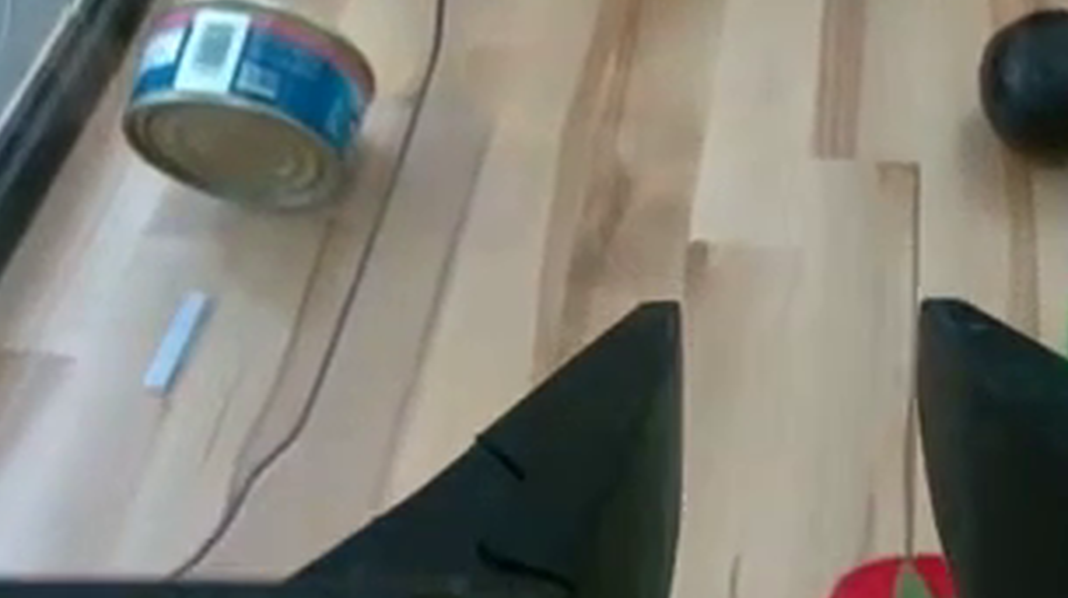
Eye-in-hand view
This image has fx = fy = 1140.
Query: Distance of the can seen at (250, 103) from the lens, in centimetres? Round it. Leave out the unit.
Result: 39
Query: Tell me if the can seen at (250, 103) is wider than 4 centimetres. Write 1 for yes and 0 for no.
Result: 1
